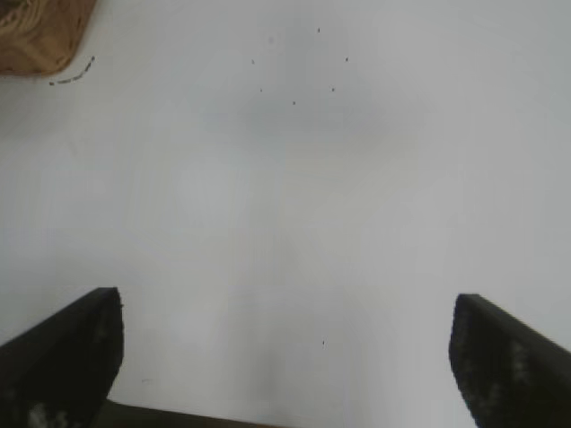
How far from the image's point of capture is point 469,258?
34.1cm

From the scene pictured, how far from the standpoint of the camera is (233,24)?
0.444m

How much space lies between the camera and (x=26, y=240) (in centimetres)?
35.9

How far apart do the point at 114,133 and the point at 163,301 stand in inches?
6.24

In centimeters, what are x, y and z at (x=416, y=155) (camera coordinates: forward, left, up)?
(37.9, -10.8, 4.8)

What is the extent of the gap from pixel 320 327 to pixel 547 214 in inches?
7.65

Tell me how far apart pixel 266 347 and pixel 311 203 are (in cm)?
11.5

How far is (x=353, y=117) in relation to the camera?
39.7 centimetres

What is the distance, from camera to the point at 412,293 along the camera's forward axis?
0.332 metres

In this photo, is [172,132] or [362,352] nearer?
[362,352]

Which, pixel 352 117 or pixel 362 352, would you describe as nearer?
pixel 362 352

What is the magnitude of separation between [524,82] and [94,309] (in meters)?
0.418

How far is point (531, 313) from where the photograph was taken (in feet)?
1.059

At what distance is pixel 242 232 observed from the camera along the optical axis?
1.169ft

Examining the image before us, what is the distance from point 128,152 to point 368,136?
203 millimetres

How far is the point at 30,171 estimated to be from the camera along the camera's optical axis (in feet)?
1.261

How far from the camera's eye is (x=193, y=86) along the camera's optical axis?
0.416m

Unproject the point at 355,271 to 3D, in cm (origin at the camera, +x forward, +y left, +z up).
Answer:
(34.0, -5.1, -4.2)

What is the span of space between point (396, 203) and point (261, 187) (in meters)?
0.108

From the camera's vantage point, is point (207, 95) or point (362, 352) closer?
point (362, 352)

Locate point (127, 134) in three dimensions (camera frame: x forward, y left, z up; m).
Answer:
(0.397, 0.136, 0.069)
